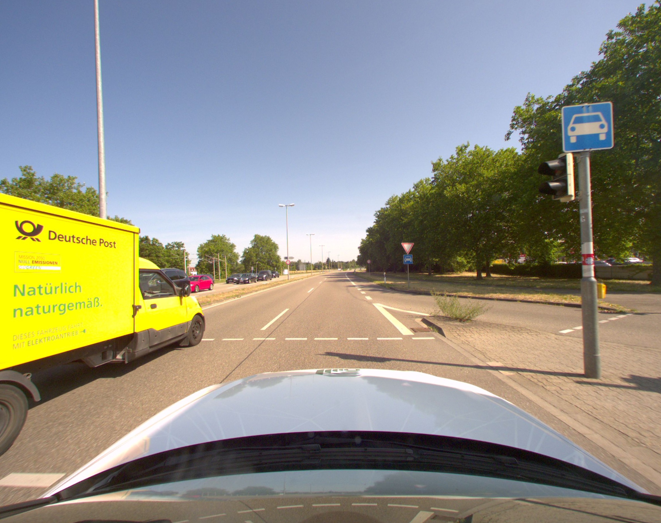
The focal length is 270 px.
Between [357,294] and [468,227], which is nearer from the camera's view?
[357,294]

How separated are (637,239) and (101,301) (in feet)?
83.7

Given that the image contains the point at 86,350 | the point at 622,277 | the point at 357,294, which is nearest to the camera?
the point at 86,350

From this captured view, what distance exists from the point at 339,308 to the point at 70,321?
829cm

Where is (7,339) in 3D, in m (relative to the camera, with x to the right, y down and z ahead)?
(-2.78, 0.66, 2.38)

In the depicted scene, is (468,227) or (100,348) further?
(468,227)

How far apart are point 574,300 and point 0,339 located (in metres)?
14.2

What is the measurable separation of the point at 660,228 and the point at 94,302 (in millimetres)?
21217

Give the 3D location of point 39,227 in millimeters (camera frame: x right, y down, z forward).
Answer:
(-2819, -327, 2688)

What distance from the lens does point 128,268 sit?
418cm

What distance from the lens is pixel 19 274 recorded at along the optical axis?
2.51m

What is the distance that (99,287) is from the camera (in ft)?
10.8

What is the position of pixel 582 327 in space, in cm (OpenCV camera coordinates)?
(595, 153, 629)

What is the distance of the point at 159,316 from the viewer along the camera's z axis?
4.48 meters

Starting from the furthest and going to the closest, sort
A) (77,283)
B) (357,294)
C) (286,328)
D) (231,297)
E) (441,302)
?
1. (357,294)
2. (231,297)
3. (441,302)
4. (286,328)
5. (77,283)

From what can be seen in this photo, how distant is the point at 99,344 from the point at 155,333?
1152 millimetres

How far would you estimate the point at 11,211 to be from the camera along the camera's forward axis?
2.46 meters

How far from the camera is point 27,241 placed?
2583 millimetres

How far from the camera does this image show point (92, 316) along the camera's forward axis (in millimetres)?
3097

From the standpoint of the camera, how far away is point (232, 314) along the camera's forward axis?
9.50 m

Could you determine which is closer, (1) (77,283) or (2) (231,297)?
(1) (77,283)

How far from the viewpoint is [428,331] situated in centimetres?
631

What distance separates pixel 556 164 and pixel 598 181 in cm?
1652
